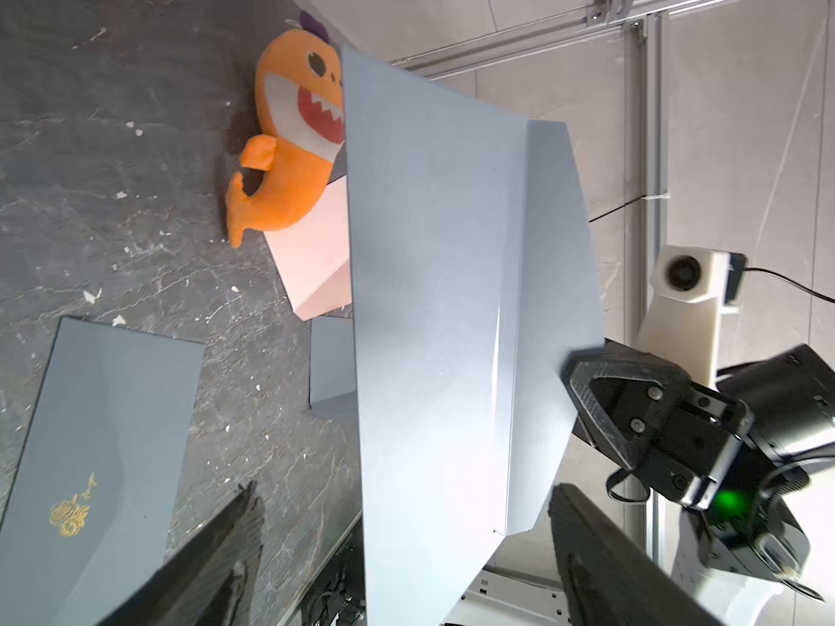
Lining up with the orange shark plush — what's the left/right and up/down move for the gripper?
Left 4.3 inches, then up 3.7 inches
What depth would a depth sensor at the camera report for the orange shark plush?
14.4 inches
